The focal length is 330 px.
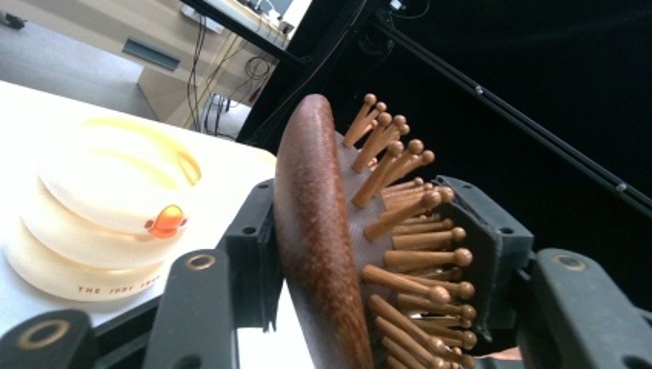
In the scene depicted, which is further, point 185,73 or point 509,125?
point 185,73

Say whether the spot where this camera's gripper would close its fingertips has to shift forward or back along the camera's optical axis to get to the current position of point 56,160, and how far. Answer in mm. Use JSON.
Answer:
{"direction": "forward", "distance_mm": 63}

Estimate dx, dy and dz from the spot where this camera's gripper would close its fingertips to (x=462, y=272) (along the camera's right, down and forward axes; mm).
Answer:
(25, 15, -29)

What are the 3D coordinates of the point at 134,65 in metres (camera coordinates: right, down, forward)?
(-1.189, -0.738, 2.048)

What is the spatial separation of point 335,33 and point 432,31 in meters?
0.381

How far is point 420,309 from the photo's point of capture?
8.2 cm

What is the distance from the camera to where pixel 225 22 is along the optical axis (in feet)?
3.571

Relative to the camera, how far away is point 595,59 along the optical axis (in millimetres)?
971

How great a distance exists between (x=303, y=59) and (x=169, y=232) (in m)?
1.321

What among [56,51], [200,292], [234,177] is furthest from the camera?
[56,51]

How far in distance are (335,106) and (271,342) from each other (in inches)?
53.45

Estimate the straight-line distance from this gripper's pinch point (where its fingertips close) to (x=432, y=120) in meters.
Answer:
1.243

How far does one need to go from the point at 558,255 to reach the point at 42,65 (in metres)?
1.996

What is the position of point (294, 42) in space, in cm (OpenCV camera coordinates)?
(-13.3, -58.2, 136.1)

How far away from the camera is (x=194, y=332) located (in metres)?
0.053

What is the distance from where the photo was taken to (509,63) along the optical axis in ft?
3.611

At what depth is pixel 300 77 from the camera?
4.687 ft

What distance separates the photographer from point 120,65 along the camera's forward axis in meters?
1.937

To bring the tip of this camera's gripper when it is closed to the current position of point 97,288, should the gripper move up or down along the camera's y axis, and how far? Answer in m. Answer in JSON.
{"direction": "down", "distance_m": 0.057}

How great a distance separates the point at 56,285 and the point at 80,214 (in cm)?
5.5

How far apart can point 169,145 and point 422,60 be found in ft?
3.873

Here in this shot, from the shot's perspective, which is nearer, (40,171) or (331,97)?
(40,171)

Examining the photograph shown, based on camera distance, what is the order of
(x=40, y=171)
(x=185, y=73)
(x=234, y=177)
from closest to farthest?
1. (x=40, y=171)
2. (x=234, y=177)
3. (x=185, y=73)

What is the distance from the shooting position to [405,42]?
50.56 inches

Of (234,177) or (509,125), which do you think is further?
(509,125)

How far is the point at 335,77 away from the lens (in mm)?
1474

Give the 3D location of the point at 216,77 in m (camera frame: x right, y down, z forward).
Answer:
(-0.523, -0.505, 1.569)
